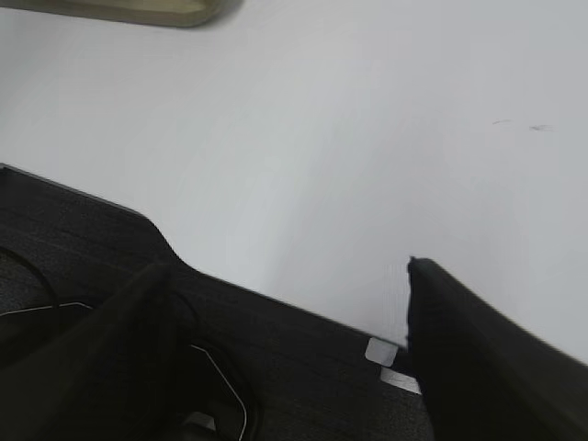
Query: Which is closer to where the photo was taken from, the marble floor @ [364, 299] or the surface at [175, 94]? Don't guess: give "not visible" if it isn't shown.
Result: not visible
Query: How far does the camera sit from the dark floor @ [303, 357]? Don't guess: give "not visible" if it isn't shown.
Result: 1075 mm
